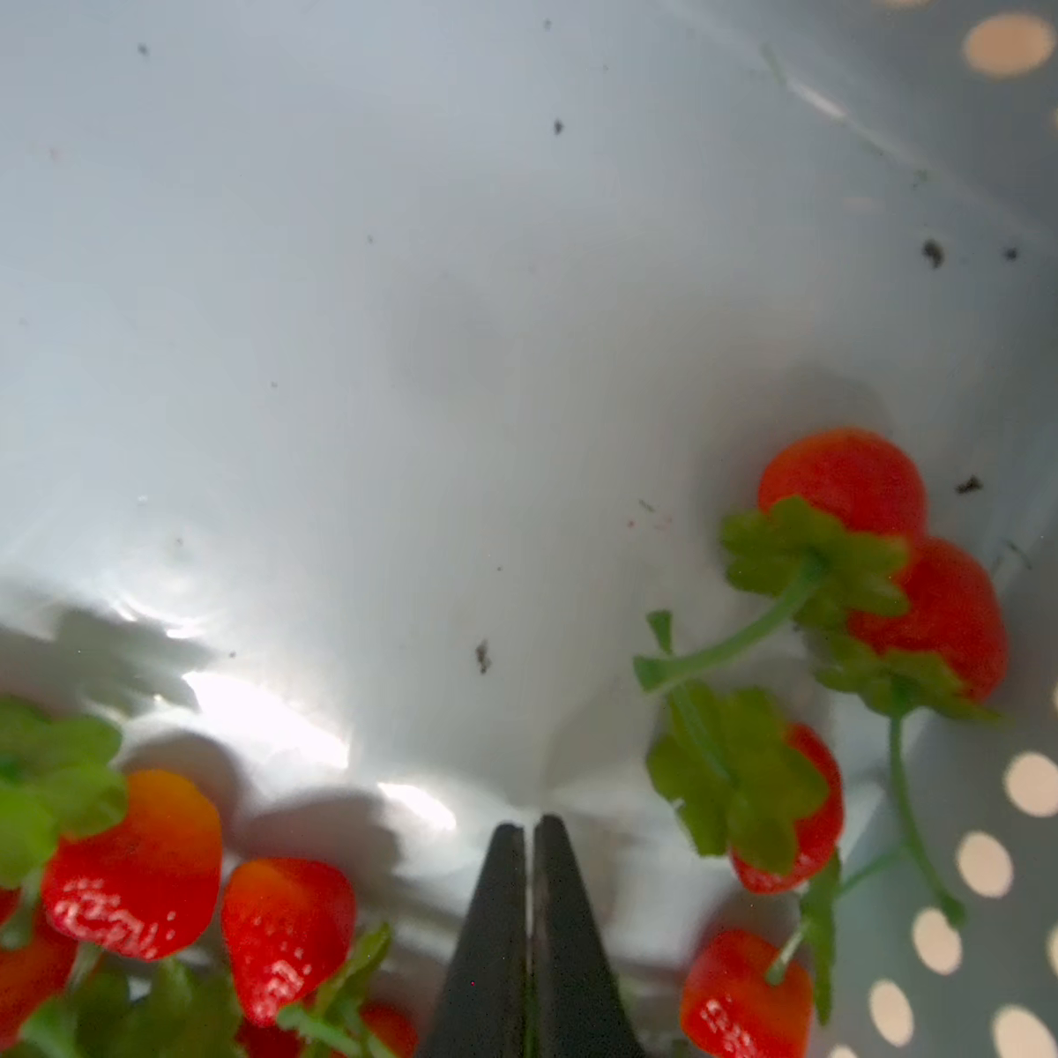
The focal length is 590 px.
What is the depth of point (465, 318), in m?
0.088
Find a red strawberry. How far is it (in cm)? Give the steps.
Location: (742, 1016)
Opposite edges: (681, 994), (811, 994)
Size in pixels = 811 − 681 = 130 px
Real size ≈ 2.4 cm
Distance = focal length × real size ÷ size in pixels = 590 × 2.4 ÷ 130 = 10.9 cm
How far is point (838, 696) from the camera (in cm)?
10.9
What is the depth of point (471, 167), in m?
0.084
